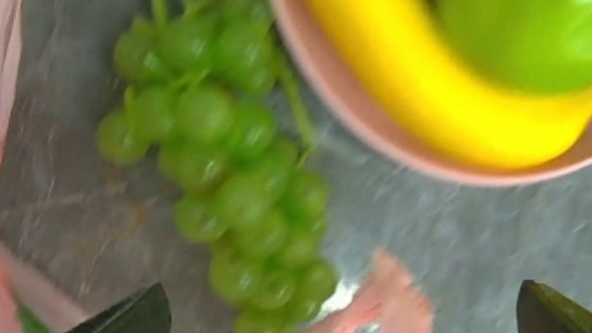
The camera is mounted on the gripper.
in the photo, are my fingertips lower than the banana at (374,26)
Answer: Yes
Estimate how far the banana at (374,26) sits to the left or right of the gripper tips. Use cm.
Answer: Right by 1.0 centimetres
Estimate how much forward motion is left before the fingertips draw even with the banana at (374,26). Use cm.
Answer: 11.1 centimetres
